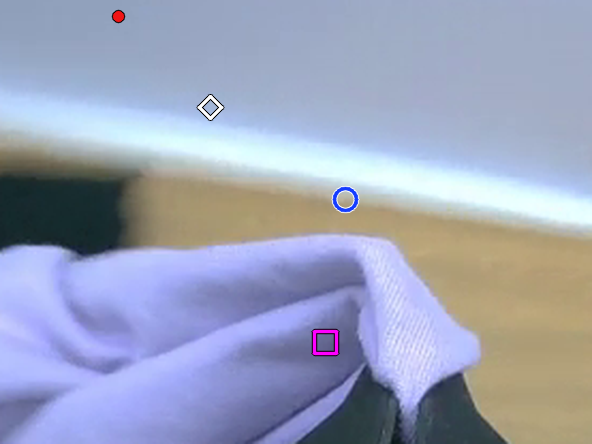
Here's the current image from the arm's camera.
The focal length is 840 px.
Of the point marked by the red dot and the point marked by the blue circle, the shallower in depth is the point marked by the red dot.
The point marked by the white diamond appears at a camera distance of 71 centimetres.
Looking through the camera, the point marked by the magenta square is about 16 centimetres away.
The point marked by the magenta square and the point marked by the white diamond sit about 56 centimetres from each other.
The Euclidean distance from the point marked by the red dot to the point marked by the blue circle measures 24 centimetres.
